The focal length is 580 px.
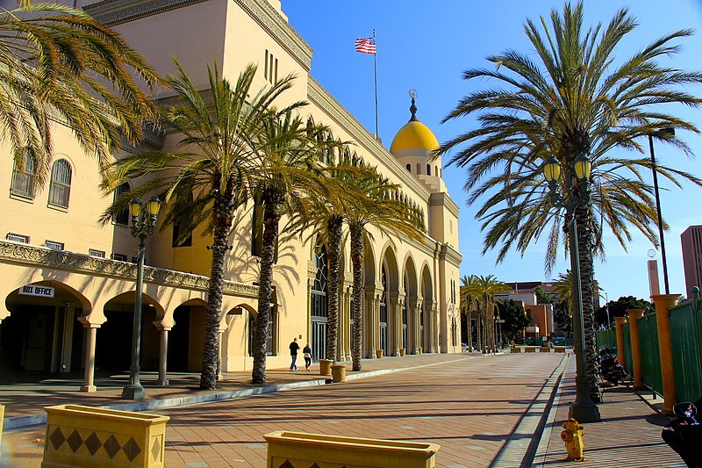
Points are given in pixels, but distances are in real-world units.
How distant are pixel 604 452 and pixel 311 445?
18.2 feet

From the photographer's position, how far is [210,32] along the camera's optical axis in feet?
92.2

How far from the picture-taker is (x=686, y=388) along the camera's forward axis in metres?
11.8

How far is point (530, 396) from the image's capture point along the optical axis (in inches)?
716

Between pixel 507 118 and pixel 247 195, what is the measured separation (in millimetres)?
9881

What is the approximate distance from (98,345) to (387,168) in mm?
29237

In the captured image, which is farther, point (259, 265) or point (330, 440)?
point (259, 265)

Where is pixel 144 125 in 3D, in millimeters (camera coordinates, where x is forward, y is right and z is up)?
(26984, -9688, 5101)

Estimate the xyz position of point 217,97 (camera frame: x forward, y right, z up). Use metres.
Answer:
(18.62, -4.33, 4.43)

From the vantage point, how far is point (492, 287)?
7081 cm

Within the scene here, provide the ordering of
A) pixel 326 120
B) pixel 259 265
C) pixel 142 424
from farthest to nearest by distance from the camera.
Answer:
1. pixel 326 120
2. pixel 259 265
3. pixel 142 424

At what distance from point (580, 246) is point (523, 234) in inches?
204

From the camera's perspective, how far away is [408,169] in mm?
63094

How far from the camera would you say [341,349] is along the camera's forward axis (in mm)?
36938

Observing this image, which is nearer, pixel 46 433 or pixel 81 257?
pixel 46 433

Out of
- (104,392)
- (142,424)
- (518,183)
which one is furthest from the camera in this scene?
(518,183)

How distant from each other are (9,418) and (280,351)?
18.9 meters

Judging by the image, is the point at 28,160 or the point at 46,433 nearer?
the point at 46,433

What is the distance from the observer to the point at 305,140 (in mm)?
21031

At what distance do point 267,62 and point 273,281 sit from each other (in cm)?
1173

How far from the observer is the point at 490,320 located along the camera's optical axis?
71.1m

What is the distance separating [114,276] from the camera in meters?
17.7

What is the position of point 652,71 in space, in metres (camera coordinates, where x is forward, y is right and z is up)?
(15.98, 8.37, 4.51)
